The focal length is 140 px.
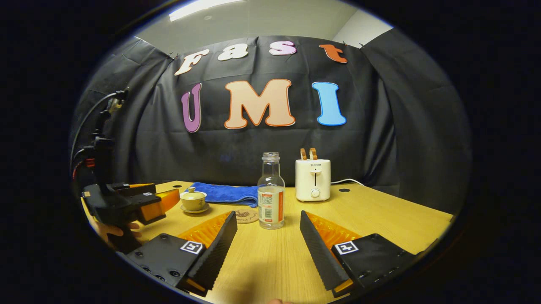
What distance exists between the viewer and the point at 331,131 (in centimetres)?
65.2

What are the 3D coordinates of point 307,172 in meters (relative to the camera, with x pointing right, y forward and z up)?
(0.125, 0.455, -0.070)

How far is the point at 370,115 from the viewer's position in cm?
61.5

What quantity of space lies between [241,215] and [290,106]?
0.61m

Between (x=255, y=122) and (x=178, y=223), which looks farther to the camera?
(x=255, y=122)

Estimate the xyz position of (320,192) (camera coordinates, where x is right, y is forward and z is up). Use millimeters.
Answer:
(174, 441, -151)

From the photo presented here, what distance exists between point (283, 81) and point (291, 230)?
775 mm

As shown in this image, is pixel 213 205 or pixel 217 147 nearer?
pixel 213 205

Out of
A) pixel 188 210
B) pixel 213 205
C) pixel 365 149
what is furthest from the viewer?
pixel 365 149

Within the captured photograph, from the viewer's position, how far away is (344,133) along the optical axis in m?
0.64

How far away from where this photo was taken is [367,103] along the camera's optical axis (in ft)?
2.01

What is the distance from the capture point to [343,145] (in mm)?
645

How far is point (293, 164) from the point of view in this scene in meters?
0.69

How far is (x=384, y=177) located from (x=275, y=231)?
2.561ft

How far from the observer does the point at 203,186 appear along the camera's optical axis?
0.55 m

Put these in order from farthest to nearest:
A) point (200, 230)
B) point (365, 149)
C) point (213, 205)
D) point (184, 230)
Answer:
point (365, 149)
point (213, 205)
point (184, 230)
point (200, 230)

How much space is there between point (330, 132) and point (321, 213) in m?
0.48

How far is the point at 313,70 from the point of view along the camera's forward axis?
2.129 ft

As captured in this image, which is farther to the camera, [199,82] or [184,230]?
[199,82]

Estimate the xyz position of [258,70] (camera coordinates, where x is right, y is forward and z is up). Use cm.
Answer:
(-7.6, 67.3, 59.0)

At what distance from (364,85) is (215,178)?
114.6cm

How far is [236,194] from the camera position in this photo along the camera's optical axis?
48.3 centimetres

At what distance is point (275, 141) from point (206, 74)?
71.6cm
